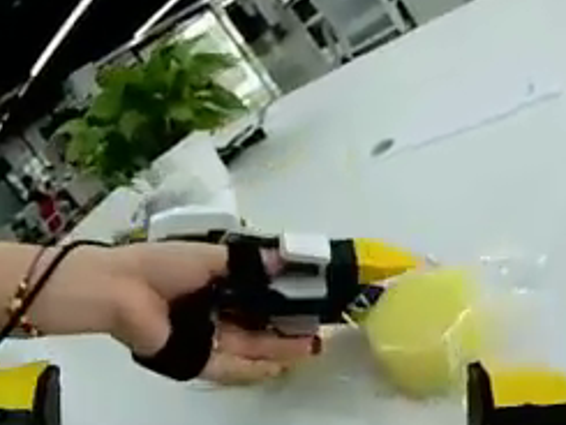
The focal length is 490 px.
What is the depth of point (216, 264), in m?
0.303
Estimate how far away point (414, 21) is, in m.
3.140
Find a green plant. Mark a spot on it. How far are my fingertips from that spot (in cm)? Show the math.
Where the fingertips would meet: pixel (302, 354), depth ≈ 12.8 cm
Green plant: pixel (169, 95), depth ≈ 90.6 cm
Forward = object depth - fingertip depth = 90.6 - 12.8 = 77.8 cm
Right of the fingertips ≈ -18.5 cm
Down from the fingertips ≈ -16.9 cm
Total distance = √(forward² + right² + down²) = √(77.8² + (-18.5)² + (-16.9)²) = 81.7 cm
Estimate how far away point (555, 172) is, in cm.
34.7
